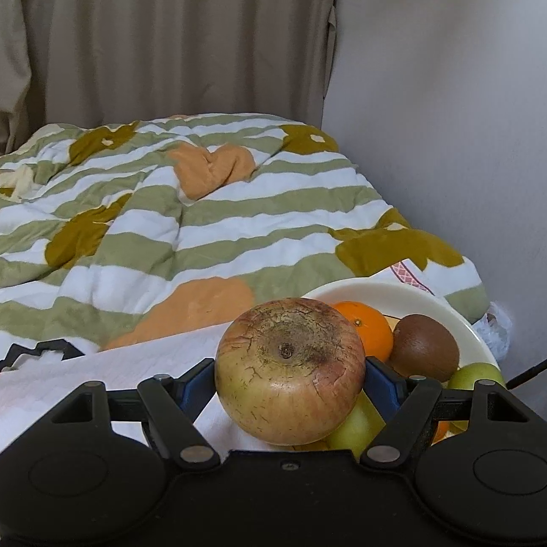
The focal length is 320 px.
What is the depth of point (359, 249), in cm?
51.3
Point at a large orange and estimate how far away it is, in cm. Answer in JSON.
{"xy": [372, 326], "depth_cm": 21.5}
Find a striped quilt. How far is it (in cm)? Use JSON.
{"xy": [101, 238], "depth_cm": 50.0}
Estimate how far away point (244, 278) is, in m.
0.48
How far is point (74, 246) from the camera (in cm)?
49.6
